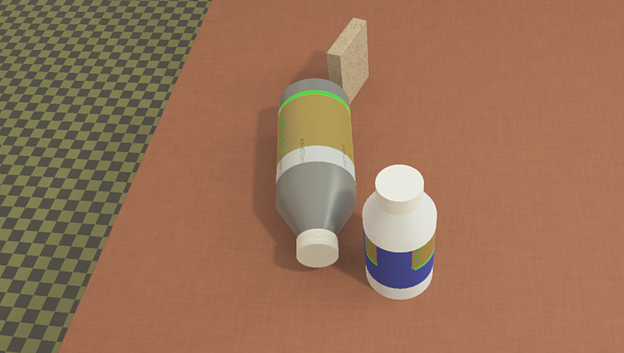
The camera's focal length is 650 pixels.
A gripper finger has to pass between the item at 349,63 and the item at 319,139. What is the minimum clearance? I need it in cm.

about 2 centimeters

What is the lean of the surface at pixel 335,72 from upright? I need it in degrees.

about 0 deg

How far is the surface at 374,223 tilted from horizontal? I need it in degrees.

about 61 deg

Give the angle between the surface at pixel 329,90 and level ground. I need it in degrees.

about 30 deg

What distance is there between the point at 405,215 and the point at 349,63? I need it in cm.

about 21 centimeters

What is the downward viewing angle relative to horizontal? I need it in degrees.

about 49 deg

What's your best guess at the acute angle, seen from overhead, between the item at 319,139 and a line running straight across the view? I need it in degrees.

about 89 deg

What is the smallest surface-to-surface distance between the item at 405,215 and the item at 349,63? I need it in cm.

about 15 centimeters

